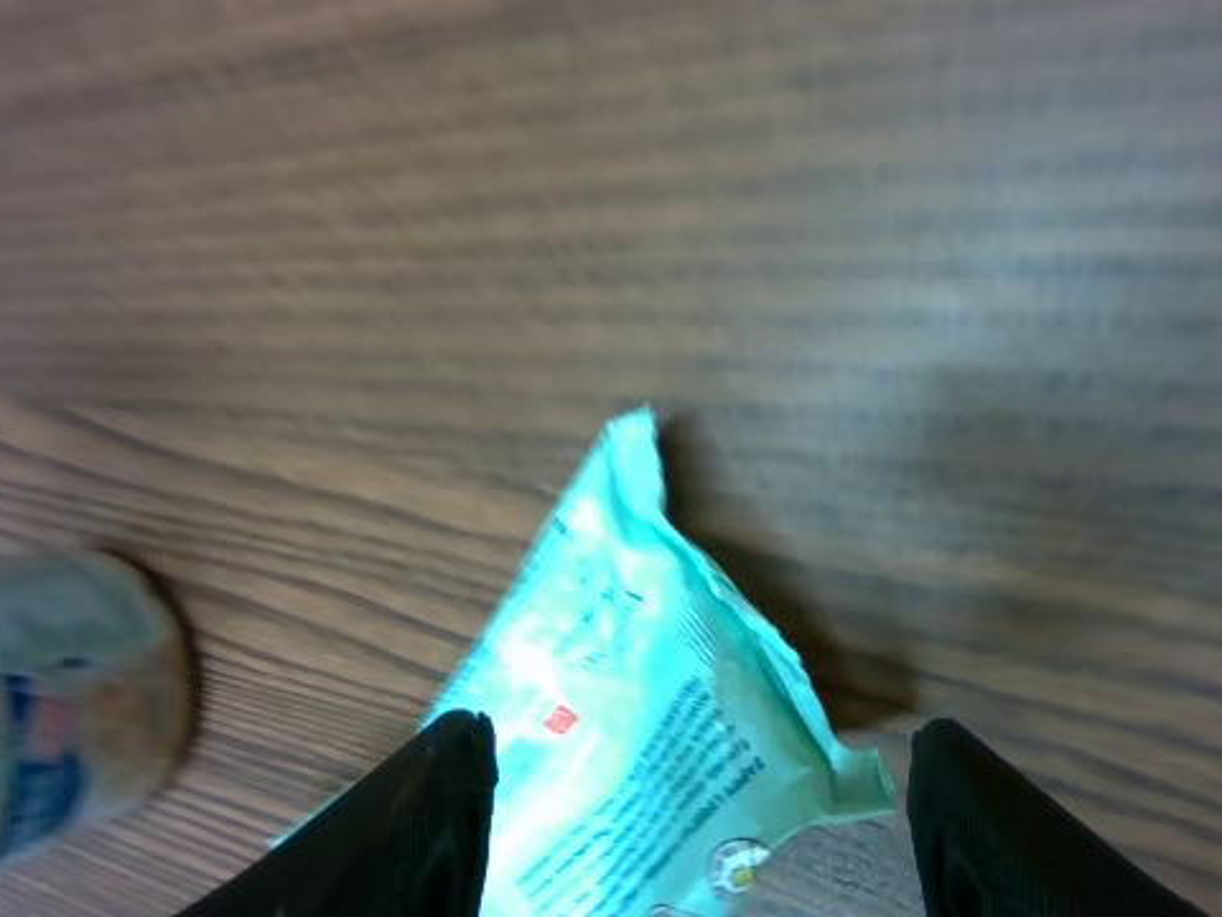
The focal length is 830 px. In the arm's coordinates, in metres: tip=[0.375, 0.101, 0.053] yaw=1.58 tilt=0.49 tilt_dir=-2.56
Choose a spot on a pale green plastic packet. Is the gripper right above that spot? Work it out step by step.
Pale green plastic packet: pixel (678, 762)
Going straight down, the gripper lands at: (768, 677)
Offset right in the image ≈ -0.013 m
Offset up in the image ≈ -0.014 m
Image right, in the arm's axes = (cos(yaw), sin(yaw)) = (cos(1.58), sin(1.58)) = (-0.009, 1.000)
Image up, in the arm's axes = (-sin(yaw), cos(yaw)) = (-1.000, -0.009)
Move = offset right × image right + offset up × image up = -0.013 × (-0.009, 1.000) + (-0.014) × (-1.000, -0.009) = (0.014, -0.013) m
New position = tip + move = (0.375, 0.101) + (0.014, -0.013) = (0.389, 0.088) m
Length of the move = √(0.014² + (-0.013)²) = 0.019 m
Lined up (within 0.02 m)? 0.019 < 0.02, so yes
